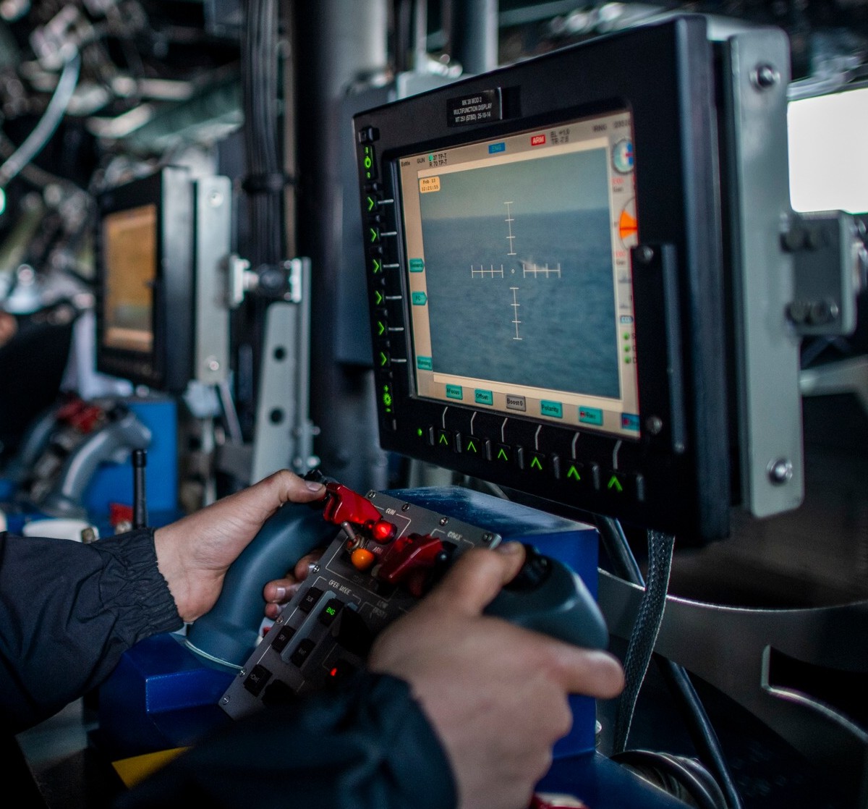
How far into the scene is the display monitor at pixel 592,276, counting from the camera?
A. 153.5cm
B. 97.4cm
B.
Width of the display monitor at pixel 592,276 greater than 20cm?
A. No
B. Yes
B.
I'm about to grab the black cable at pixel 644,632. How wide is it? I need it in cm.
1.8cm.
